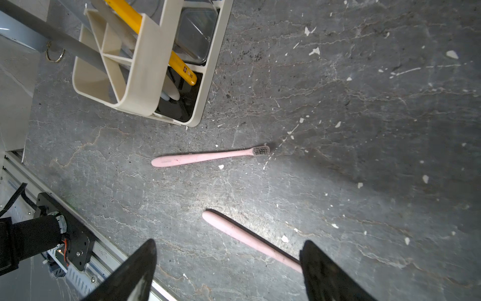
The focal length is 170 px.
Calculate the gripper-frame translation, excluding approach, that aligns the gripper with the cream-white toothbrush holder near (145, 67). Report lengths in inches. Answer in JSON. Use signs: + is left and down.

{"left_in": 2.9, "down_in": -3.3}

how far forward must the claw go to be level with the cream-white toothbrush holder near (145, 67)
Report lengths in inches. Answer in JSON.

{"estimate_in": 3.6}

